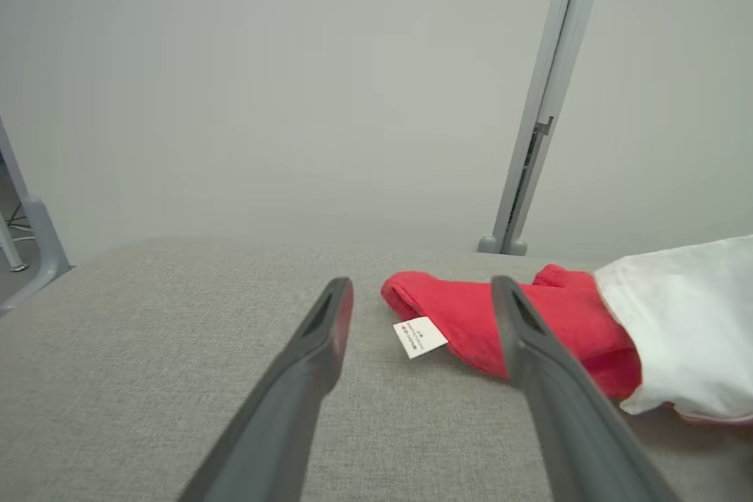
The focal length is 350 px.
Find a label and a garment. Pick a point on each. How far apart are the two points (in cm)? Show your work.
Label: pixel (419, 337), depth ≈ 24.2 cm
Garment: pixel (708, 332), depth ≈ 19.4 cm
Offset across the image ≈ 16.5 cm
Depth offset = 24.2 - 19.4 = 4.8 cm
Distance = sqrt(offset across the image^2 + depth offset^2) = sqrt(16.5^2 + 4.8^2) = 17.2 cm
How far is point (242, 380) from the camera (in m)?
0.223
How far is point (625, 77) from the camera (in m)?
0.644
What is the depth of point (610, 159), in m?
0.718
